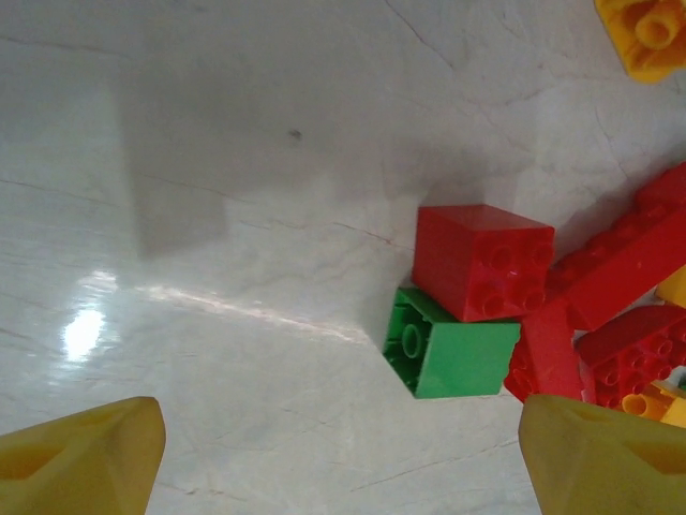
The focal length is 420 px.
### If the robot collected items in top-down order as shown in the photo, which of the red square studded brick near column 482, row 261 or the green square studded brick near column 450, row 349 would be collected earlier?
The red square studded brick

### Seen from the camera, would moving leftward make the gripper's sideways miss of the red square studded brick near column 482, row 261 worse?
Yes

